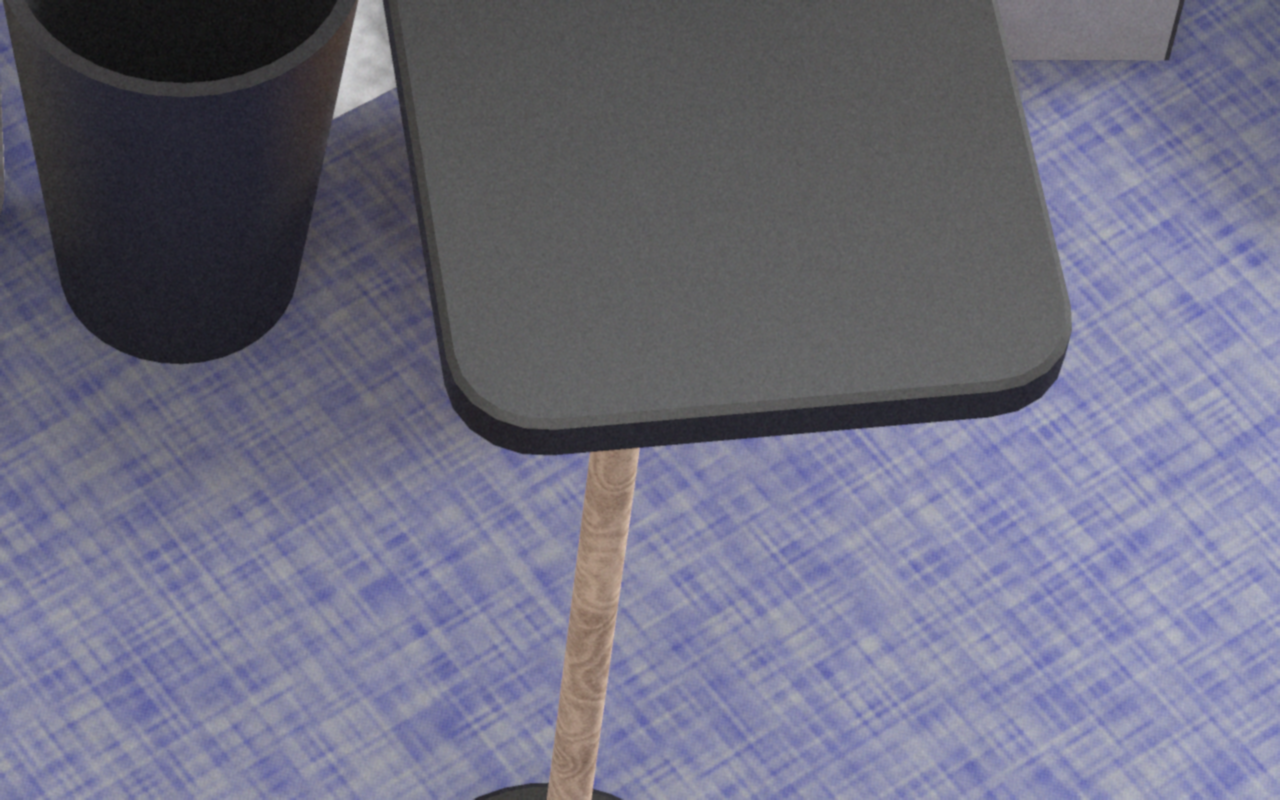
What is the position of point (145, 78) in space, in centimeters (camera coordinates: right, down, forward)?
(-9.5, -6.2, 100.6)

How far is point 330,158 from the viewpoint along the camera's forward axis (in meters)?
1.037

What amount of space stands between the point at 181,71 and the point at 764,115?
13.08 inches

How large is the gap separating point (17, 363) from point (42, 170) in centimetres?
4.8

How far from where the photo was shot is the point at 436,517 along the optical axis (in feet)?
3.253

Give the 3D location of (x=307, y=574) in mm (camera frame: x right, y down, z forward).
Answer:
(-62, 33, 982)

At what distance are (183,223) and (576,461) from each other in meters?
0.094

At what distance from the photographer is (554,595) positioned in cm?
98.4

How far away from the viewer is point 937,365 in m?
0.671

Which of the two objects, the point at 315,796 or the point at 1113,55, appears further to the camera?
the point at 1113,55

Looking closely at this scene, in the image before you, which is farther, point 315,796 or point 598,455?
point 315,796

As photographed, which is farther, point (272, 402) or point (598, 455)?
point (272, 402)

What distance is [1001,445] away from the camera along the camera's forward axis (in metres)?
1.011

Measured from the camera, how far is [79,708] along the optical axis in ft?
3.158

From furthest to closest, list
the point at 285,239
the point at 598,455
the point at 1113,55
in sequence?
1. the point at 1113,55
2. the point at 285,239
3. the point at 598,455

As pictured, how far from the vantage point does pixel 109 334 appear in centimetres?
100.3

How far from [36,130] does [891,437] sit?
176 millimetres

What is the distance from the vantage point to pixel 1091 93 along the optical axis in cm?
106.0

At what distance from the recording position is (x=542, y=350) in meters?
0.668

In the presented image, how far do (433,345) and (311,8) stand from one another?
77mm

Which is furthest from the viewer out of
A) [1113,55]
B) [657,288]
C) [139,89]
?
[1113,55]

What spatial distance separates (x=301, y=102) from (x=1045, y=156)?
18.0cm

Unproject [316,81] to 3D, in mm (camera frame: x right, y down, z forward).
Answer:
(-58, -57, 939)
